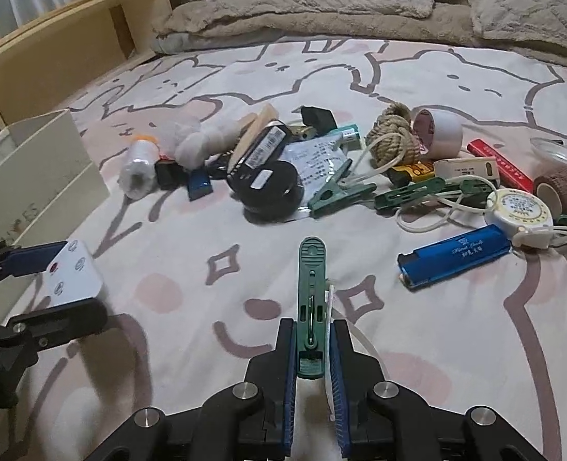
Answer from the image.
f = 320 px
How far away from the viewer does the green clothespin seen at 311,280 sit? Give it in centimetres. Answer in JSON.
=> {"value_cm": 12.2}
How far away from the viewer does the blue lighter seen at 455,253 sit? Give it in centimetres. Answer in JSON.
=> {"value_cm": 16.8}
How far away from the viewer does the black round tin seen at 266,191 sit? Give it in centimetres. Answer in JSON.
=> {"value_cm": 23.4}
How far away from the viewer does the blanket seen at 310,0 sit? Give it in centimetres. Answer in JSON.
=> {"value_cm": 64.5}
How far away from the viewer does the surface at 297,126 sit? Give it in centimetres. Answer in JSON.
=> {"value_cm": 30.3}
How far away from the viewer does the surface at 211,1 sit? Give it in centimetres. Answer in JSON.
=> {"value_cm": 74.4}
